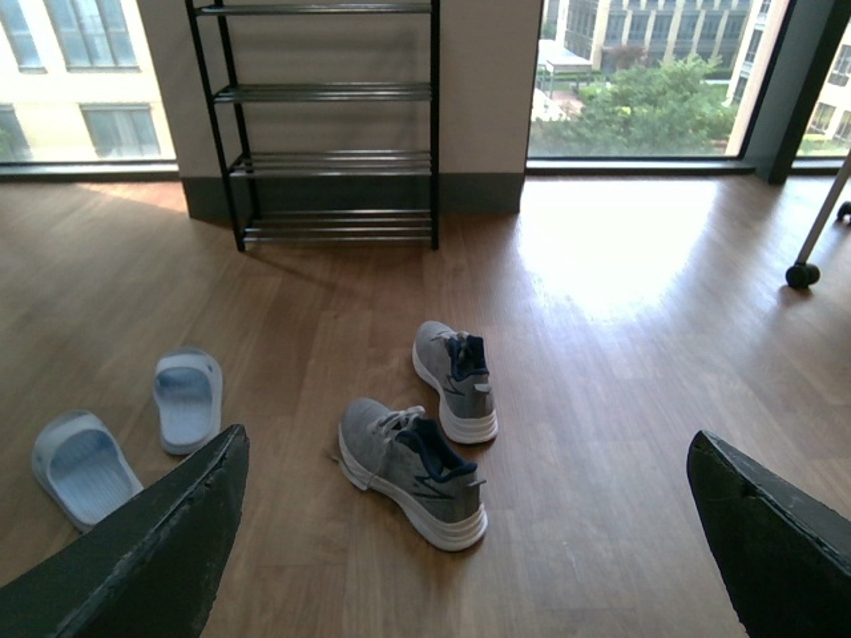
[request] length the grey knit white-soled sneaker seen at 396,455 please
Tell me briefly.
[reply] About 24.1 centimeters.
[request] Between the grey knit white-soled sneaker seen at 396,455 and the slipper seen at 81,468, how far is it? Tell me briefly.
[reply] Approximately 41.6 centimeters.
